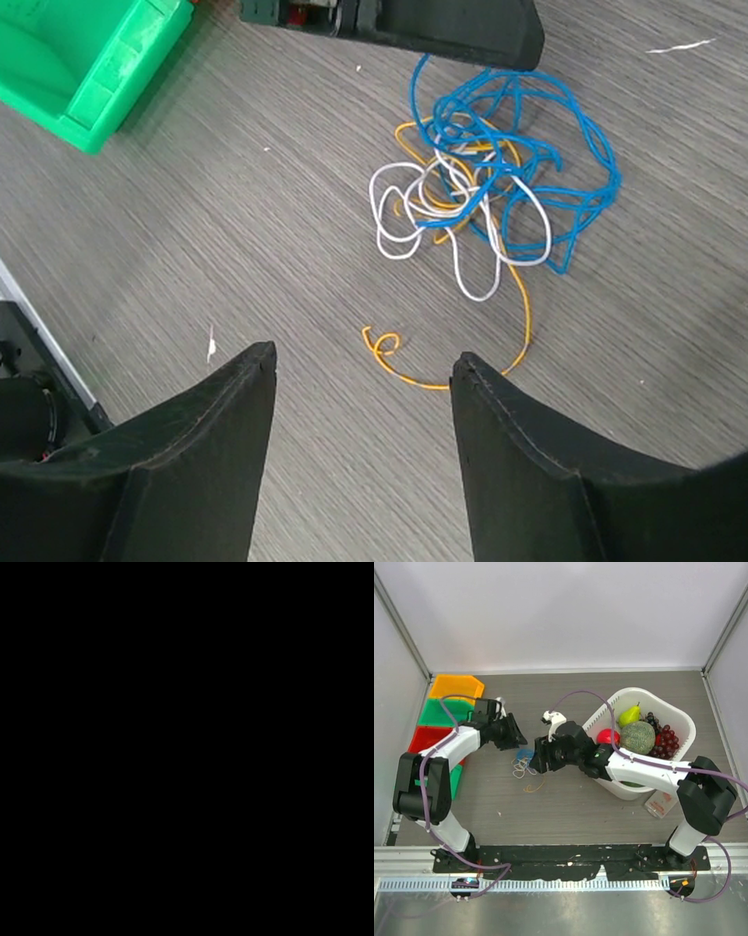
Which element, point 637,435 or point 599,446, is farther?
point 637,435

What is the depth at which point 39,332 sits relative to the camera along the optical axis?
0.411 m

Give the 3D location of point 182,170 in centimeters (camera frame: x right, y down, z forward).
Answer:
(-12.8, -7.3, 35.9)

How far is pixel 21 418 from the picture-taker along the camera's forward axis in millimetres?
354

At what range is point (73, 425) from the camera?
37.3 centimetres

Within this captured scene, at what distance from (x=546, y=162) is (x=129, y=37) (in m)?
0.261

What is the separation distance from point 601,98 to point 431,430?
17.7cm

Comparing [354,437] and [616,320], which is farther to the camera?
[354,437]

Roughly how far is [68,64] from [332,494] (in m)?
0.375

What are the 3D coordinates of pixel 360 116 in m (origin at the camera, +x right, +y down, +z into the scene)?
(-0.007, -0.091, 0.304)

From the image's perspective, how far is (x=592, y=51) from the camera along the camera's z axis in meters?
0.253

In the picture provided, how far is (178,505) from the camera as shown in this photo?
7.5 centimetres

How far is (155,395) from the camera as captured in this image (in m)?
0.355

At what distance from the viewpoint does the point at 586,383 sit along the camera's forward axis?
0.792 ft

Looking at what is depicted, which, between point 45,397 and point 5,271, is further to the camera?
point 5,271

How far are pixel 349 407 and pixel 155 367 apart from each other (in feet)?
0.484

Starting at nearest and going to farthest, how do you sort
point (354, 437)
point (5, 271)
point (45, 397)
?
point (354, 437)
point (45, 397)
point (5, 271)

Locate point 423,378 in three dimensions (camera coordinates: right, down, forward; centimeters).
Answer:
(2.5, 5.0, 27.5)

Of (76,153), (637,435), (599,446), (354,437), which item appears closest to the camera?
(599,446)

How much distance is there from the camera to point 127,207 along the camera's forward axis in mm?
380

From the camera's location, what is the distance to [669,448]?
0.740 ft

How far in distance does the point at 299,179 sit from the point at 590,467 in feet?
0.890

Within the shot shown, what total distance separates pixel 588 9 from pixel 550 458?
24.7 centimetres
